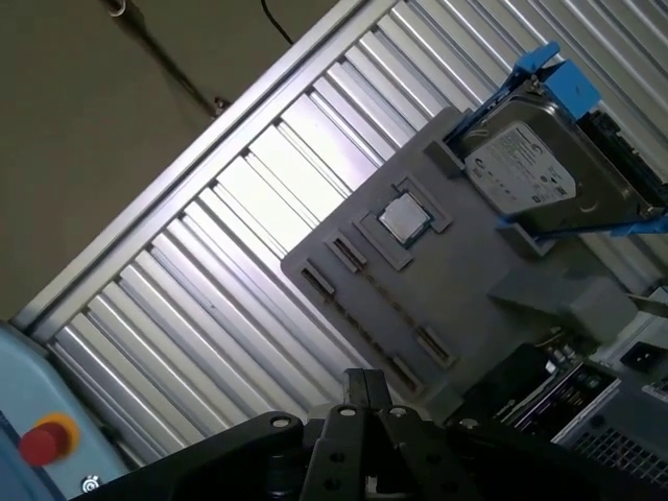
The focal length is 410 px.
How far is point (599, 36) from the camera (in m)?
0.364
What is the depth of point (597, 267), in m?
0.367
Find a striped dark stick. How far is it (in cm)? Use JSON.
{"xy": [543, 389], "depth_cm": 28.7}
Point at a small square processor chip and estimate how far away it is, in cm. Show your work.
Location: (402, 218)
Endpoints: (389, 203), (419, 232)
Span in pixels = √((419 - 389)² + (232 - 203)²) = 42 px
True span ≈ 3.5 cm
Depth = focal length × true span / span in pixels = 410 × 3.5 / 42 = 34.2 cm
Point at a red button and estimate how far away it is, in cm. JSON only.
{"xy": [42, 439], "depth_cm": 30.4}
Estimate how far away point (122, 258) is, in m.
0.361
